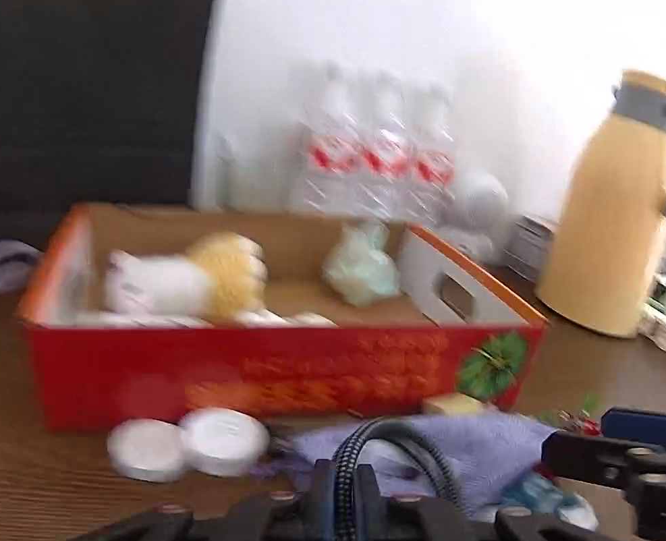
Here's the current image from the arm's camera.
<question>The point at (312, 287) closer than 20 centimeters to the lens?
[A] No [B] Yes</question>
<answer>[A]</answer>
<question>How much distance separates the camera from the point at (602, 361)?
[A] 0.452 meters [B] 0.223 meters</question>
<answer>[A]</answer>
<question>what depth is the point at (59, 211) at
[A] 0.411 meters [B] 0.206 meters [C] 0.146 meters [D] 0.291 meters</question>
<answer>[A]</answer>
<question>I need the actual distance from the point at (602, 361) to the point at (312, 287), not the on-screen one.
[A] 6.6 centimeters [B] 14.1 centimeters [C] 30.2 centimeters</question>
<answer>[C]</answer>
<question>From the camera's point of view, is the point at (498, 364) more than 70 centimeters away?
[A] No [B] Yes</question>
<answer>[A]</answer>
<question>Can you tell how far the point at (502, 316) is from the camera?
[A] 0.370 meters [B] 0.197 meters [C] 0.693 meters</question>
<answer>[A]</answer>
